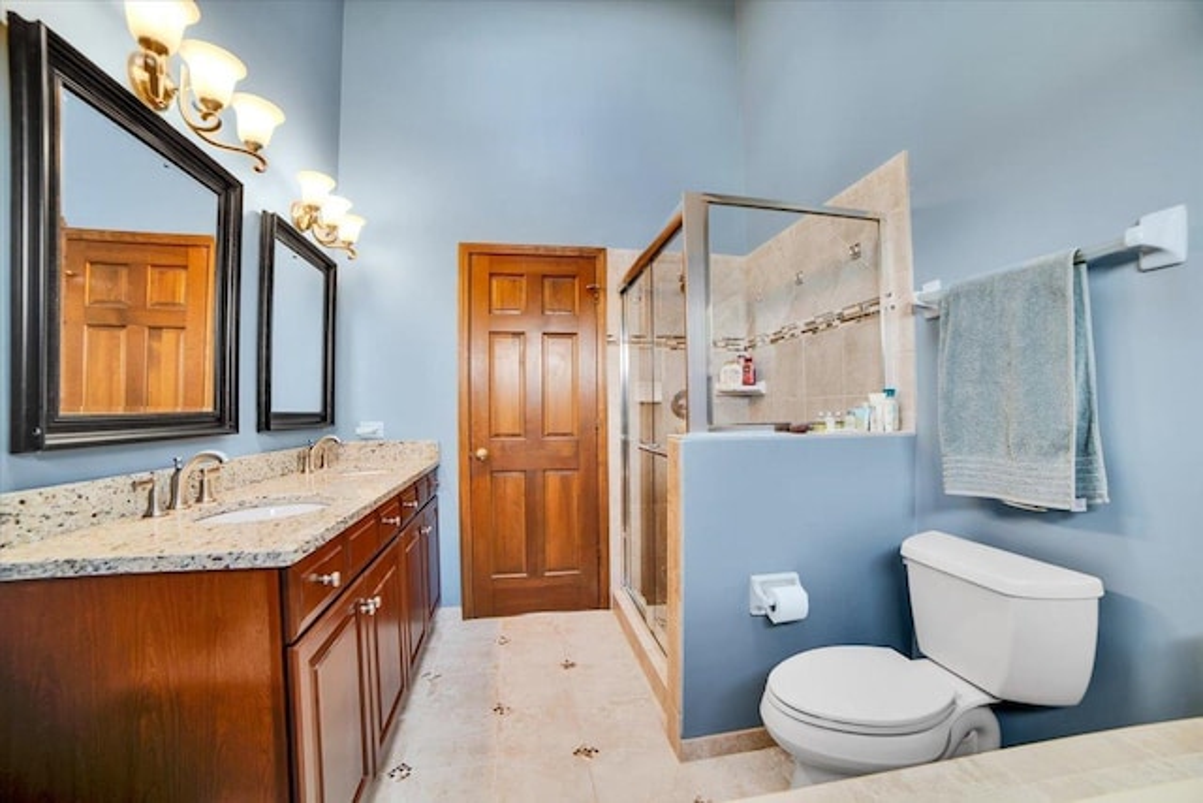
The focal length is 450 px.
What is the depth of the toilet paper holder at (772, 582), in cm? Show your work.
Edge pixels: (748, 584), (800, 584)
Physical span: about 16.9 cm
Span in pixels = 800 - 748 = 52 px
Depth = focal length * physical span / span in pixels = 450 * 16.9 / 52 = 146.2 cm
